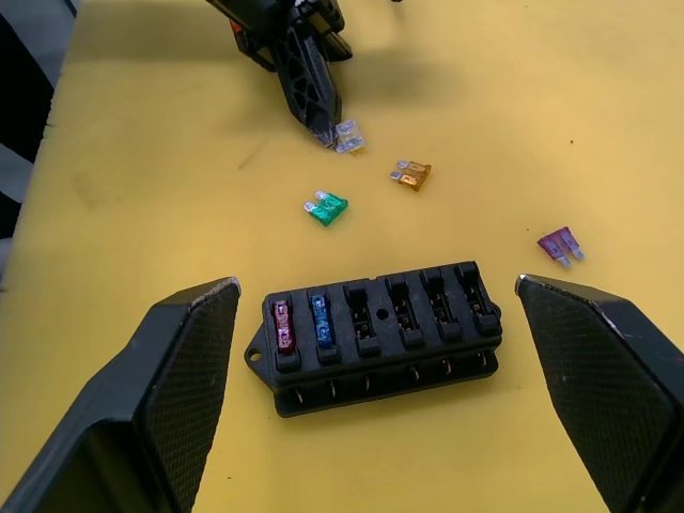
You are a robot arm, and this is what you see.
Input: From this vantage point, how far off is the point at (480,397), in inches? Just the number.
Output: 7.0
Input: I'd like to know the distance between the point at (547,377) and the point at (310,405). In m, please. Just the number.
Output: 0.097
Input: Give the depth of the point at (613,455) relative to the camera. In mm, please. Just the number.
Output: 70
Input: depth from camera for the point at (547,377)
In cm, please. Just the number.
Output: 9.4
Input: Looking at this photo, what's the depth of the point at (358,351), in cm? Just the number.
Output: 15.8
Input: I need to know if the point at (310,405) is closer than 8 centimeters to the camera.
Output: No
